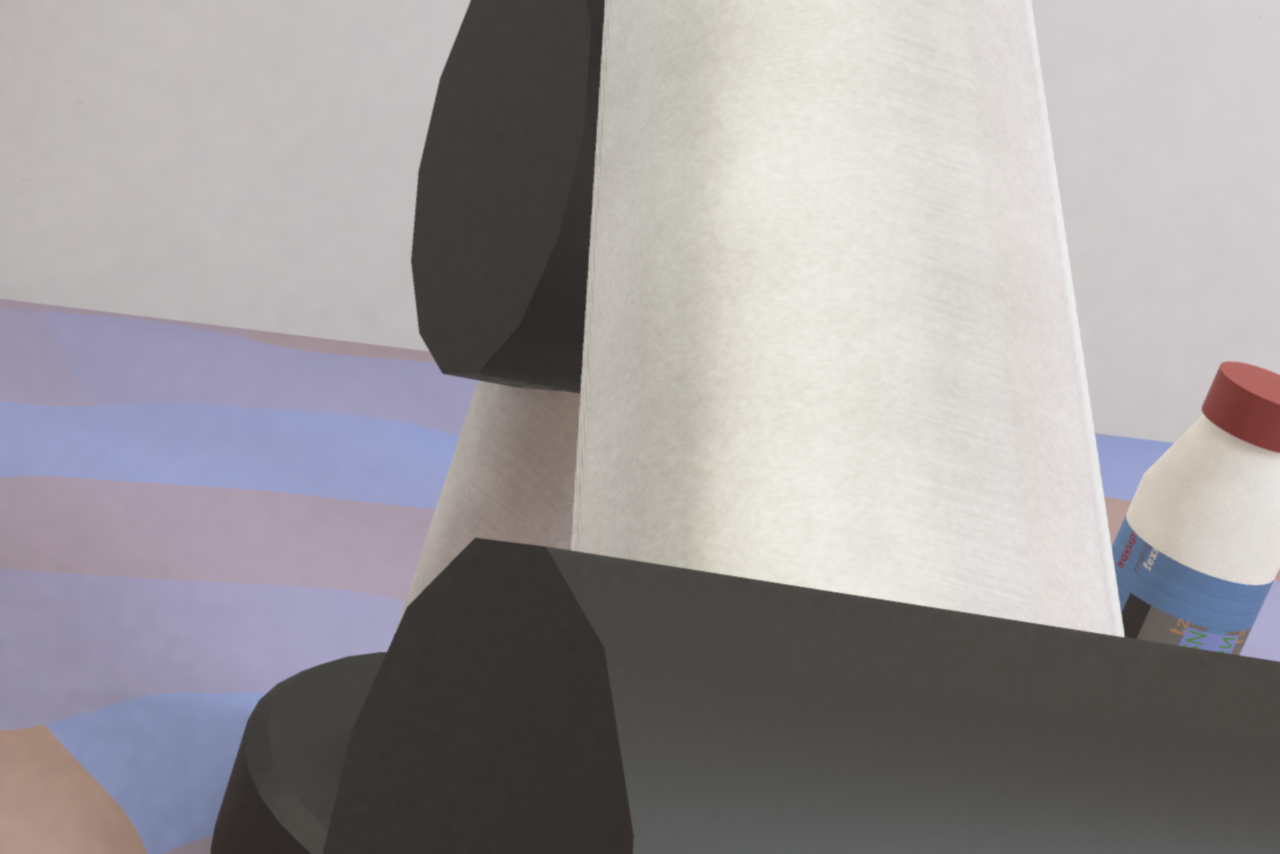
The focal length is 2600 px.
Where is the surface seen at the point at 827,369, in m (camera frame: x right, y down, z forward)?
(0.021, -0.007, 0.298)

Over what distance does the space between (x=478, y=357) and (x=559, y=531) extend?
42 mm

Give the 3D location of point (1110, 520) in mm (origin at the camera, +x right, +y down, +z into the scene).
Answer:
(170, 34, 942)

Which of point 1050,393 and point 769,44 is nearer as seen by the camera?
point 1050,393

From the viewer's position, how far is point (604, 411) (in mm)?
318

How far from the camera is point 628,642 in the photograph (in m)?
0.235

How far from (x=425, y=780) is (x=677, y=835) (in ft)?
0.170

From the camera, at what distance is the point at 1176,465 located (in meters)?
0.709

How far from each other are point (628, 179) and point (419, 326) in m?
0.171

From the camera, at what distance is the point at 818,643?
0.817ft

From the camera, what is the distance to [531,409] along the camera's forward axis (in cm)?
50.0

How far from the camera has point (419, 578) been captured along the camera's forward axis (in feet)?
1.741

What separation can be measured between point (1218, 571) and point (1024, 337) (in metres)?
0.406

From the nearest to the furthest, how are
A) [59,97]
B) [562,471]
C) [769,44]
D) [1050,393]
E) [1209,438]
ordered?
[1050,393] < [769,44] < [562,471] < [1209,438] < [59,97]

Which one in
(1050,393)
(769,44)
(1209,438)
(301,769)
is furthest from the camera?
(1209,438)

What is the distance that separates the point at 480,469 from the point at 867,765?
0.279 m

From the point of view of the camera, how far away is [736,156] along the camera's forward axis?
0.331 m

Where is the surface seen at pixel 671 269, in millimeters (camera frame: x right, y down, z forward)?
(4, -19, 322)

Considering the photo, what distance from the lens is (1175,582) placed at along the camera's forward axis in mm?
706

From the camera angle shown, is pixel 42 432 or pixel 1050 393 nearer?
pixel 1050 393

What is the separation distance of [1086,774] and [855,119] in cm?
11.1

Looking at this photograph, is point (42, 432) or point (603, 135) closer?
point (603, 135)

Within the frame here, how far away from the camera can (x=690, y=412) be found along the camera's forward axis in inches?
11.85
